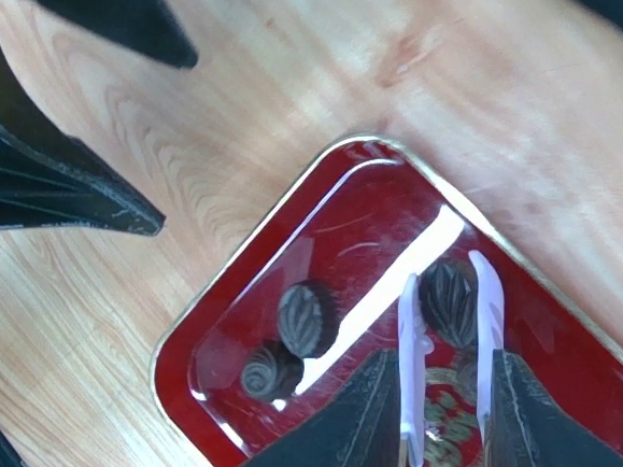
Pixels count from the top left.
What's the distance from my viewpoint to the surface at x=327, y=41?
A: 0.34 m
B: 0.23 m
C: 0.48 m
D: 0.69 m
A
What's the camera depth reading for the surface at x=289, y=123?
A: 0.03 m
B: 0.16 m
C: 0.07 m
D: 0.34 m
D
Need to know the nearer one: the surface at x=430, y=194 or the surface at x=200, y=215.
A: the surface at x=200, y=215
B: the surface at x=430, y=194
B
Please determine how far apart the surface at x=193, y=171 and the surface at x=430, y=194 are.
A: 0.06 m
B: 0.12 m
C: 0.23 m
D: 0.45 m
B
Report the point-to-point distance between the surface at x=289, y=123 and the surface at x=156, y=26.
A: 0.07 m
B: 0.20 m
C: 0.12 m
A
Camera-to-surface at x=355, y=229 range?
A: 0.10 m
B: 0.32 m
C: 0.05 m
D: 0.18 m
B
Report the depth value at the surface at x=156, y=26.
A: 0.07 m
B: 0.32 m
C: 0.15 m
B
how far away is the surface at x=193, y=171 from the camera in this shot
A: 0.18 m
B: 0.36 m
B
